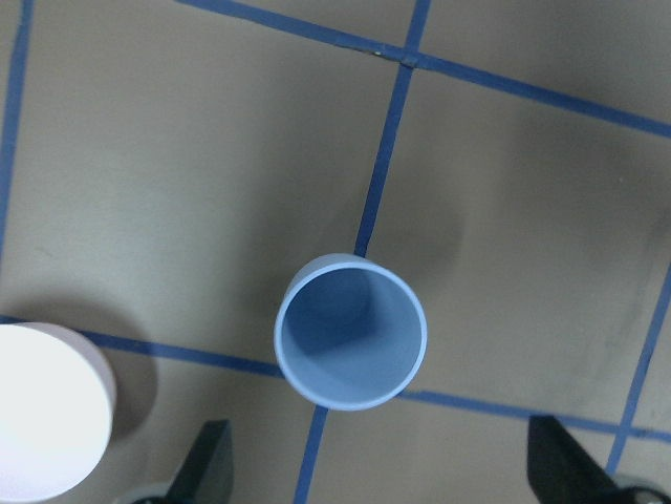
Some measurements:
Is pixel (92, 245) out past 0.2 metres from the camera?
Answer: Yes
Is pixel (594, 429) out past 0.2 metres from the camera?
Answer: Yes
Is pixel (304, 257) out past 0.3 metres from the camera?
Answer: Yes
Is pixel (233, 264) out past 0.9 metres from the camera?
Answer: No
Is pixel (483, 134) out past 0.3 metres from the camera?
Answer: Yes
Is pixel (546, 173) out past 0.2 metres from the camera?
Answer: Yes
